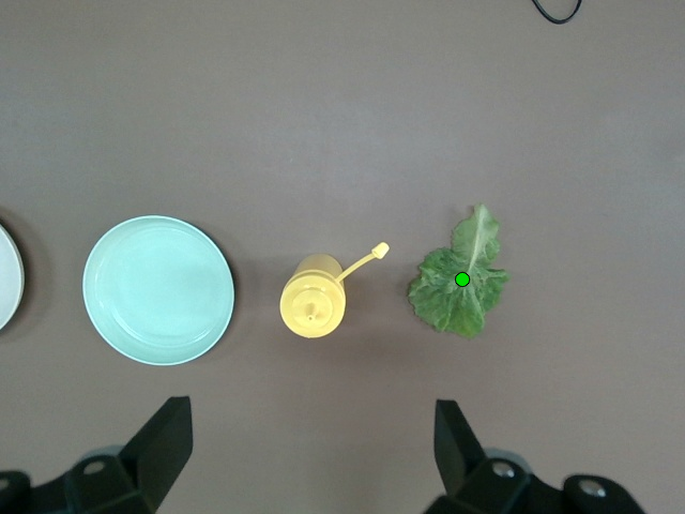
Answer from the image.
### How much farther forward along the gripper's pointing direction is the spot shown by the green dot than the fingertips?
Approx. 0.370 m.

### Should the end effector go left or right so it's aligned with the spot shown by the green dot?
Right.

